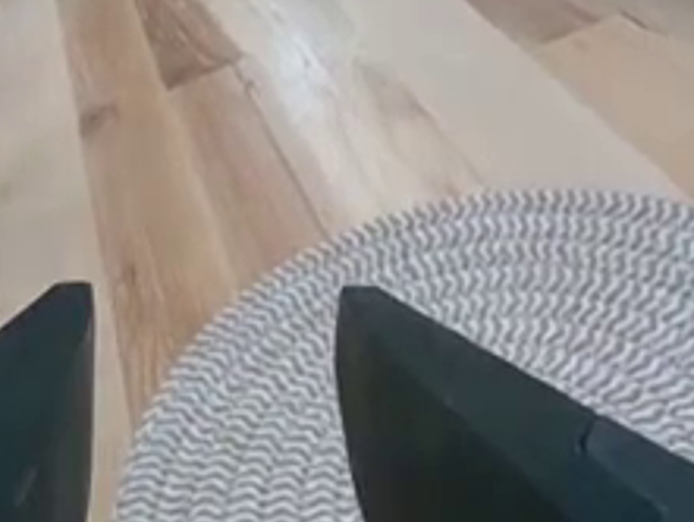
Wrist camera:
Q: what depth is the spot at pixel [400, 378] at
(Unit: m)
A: 0.091 metres.
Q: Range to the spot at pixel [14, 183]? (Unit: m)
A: 0.426 metres.
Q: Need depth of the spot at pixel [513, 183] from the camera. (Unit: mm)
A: 340 millimetres.
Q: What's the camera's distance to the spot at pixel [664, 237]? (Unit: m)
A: 0.296 metres.
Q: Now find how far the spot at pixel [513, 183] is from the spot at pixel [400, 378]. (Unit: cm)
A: 25.6 centimetres.
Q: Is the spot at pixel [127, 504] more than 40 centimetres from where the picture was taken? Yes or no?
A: No.
